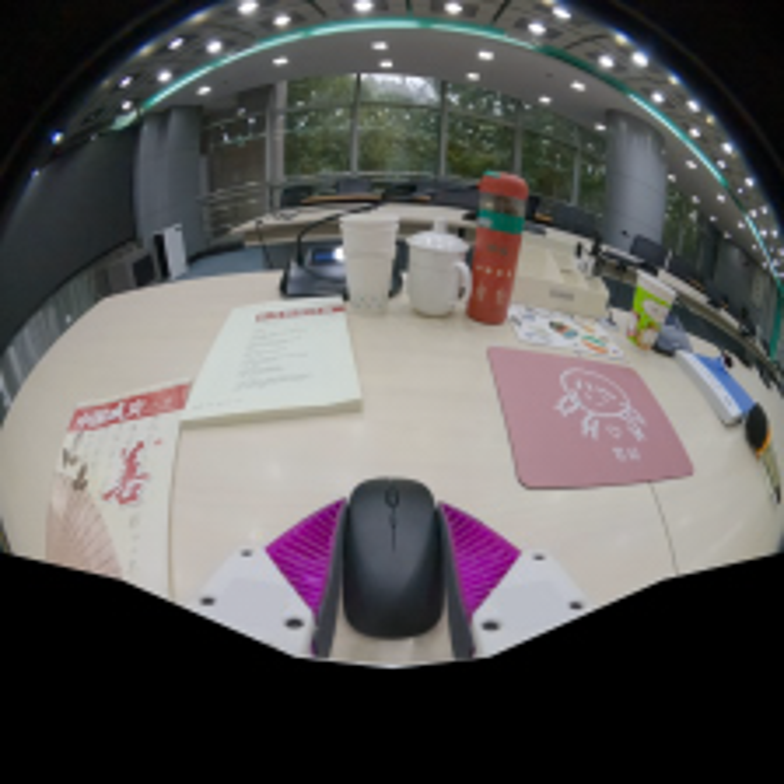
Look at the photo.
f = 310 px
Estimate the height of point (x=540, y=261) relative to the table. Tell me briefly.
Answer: Its height is 74 mm.
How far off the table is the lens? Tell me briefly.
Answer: It's 193 mm up.
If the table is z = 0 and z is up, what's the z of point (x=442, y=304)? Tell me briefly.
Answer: It's 25 mm up.
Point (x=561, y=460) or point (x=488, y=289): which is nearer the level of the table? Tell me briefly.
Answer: Point (x=561, y=460) is lower.
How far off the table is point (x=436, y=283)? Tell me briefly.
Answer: Its height is 58 mm.
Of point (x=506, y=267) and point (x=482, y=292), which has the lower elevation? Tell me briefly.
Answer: Point (x=482, y=292) is lower.
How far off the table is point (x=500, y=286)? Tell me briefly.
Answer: It's 64 mm up.
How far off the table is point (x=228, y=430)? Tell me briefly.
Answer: Its height is 0 mm.
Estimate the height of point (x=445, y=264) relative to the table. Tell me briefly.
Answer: It's 86 mm up.
